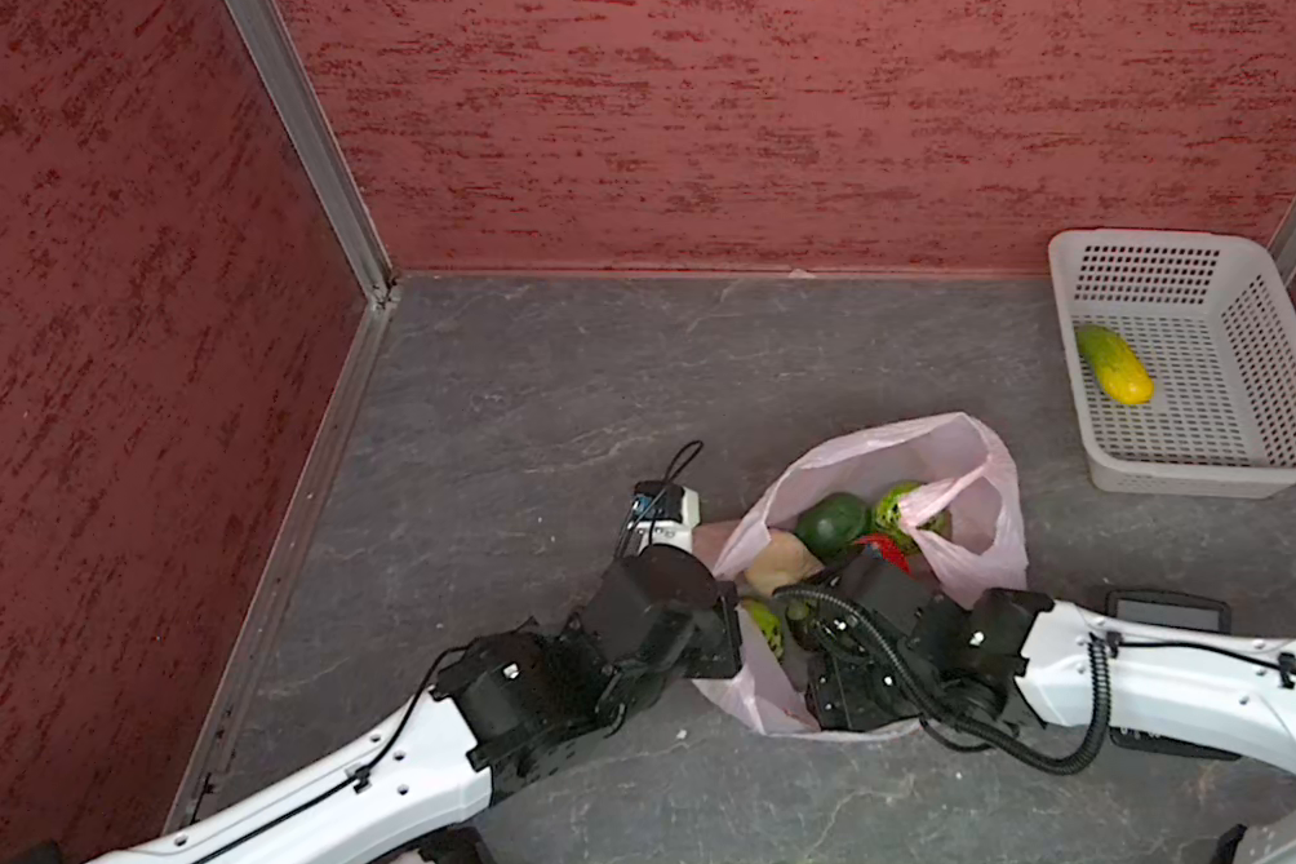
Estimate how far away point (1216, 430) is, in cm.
108.3
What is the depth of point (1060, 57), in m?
1.015
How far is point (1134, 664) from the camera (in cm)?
53.8
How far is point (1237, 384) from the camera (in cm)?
112.3
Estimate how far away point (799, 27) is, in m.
0.989
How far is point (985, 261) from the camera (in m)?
1.264
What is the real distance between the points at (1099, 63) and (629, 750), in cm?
85.7
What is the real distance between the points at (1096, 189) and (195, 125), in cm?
99.1
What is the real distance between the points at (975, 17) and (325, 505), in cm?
87.5
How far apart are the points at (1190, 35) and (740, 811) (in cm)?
90.5
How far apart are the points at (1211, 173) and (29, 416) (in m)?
1.212
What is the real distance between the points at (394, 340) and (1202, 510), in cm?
98.4
